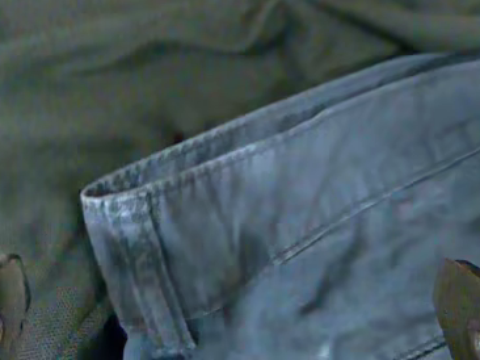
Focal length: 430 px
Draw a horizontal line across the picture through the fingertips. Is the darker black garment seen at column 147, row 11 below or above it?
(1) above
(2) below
1
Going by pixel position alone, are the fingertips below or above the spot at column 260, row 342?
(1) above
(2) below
1
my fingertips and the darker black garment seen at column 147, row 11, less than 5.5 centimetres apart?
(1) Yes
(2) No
2
